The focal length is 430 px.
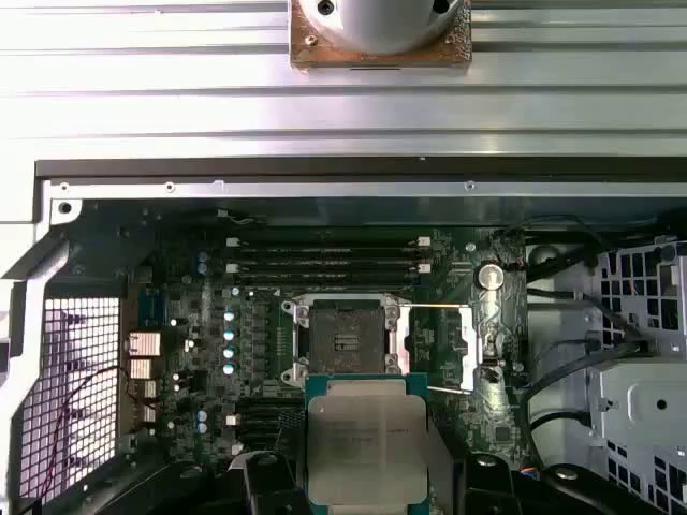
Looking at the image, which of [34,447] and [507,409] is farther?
[507,409]

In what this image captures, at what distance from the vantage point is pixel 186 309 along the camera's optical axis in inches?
13.40

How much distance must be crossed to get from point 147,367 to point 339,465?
215 mm

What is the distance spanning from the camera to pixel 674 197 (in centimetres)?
19.5

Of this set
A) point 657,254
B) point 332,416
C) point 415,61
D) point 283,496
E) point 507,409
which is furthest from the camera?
point 415,61

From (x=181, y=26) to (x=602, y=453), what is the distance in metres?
0.509

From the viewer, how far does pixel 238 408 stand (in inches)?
12.68

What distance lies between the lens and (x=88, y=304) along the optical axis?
0.268 m

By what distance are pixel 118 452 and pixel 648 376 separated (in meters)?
0.353

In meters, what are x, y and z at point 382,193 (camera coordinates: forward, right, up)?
(0.194, 0.019, 0.031)

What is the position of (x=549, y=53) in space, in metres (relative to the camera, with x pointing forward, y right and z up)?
(0.372, 0.184, 0.185)

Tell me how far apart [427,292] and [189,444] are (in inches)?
8.78

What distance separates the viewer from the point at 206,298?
13.40 inches

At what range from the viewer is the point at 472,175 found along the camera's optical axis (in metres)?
0.193

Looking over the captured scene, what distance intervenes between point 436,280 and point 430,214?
0.066 meters

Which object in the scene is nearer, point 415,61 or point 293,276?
point 293,276

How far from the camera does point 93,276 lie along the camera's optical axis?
0.256 m

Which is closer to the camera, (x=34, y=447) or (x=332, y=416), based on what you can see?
(x=332, y=416)

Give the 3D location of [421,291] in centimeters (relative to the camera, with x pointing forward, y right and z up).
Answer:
(33.9, 6.3, -2.3)

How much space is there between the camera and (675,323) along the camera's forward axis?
0.864 ft

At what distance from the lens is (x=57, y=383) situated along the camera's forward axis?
24.2 cm

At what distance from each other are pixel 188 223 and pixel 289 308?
0.101 m

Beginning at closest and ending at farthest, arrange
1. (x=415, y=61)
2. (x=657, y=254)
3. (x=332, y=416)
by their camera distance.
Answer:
(x=332, y=416) → (x=657, y=254) → (x=415, y=61)
